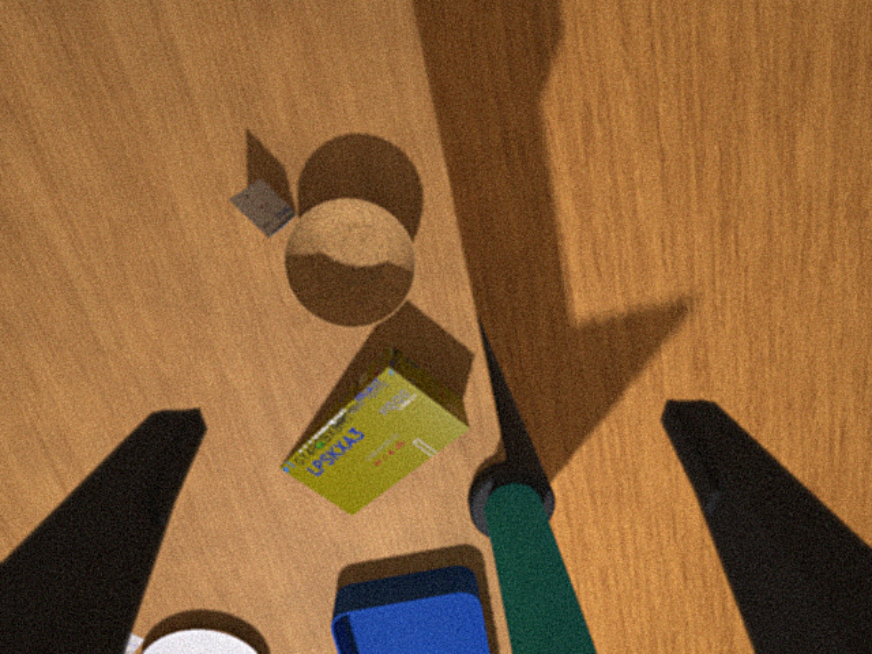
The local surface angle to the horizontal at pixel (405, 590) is 90 degrees.
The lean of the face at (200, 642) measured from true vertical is 90 degrees.
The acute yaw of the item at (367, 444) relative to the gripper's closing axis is 48 degrees.
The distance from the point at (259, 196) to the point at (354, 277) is 10.4 centimeters.
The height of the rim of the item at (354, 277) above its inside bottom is 4.6 centimeters.
